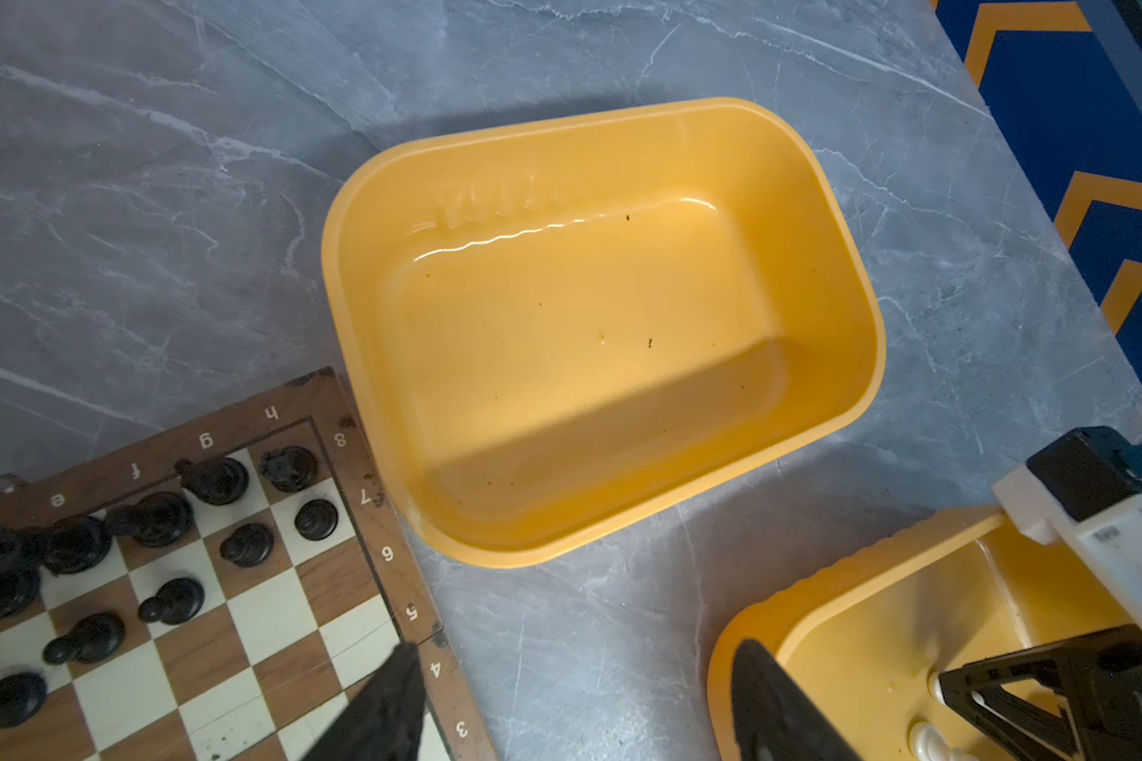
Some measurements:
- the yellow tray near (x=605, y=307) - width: 16.3 centimetres
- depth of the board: 18.1 centimetres
